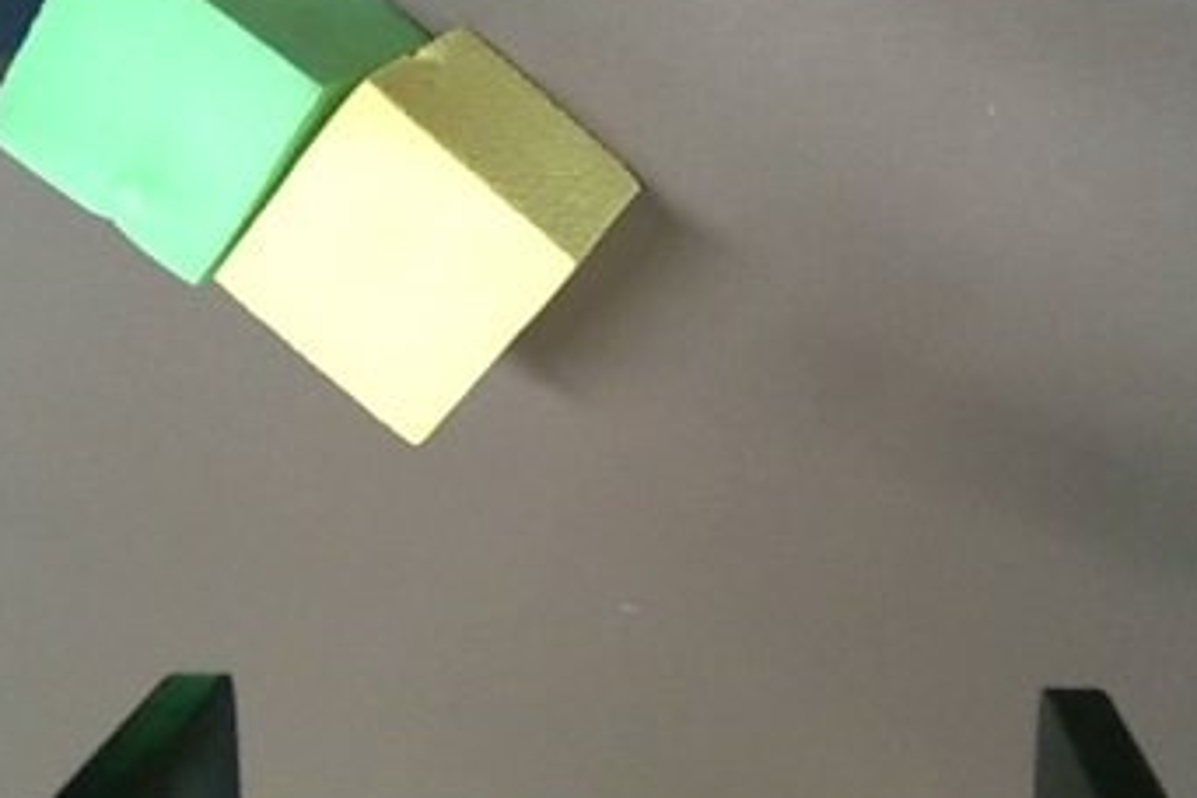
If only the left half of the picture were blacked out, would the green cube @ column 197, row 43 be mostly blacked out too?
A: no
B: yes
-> B
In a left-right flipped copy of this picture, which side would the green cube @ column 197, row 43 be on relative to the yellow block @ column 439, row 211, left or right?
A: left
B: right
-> B
